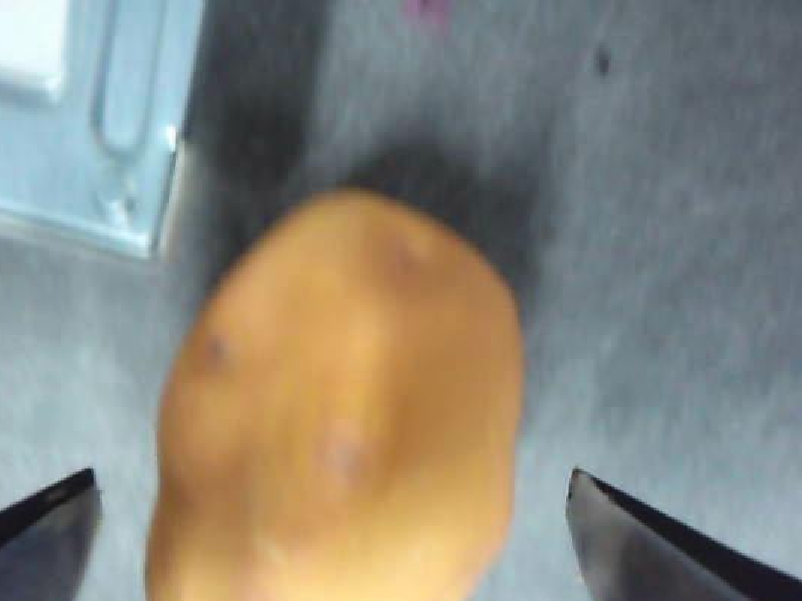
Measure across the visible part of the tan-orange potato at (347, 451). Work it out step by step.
Physical size ≈ 6.0 cm
Edge pixels: (160, 434), (512, 466)
Size in pixels = √((512 - 160)² + (466 - 434)²) = 353 px
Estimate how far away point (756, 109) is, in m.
0.133
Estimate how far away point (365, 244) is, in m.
0.109
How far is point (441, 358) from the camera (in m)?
0.103
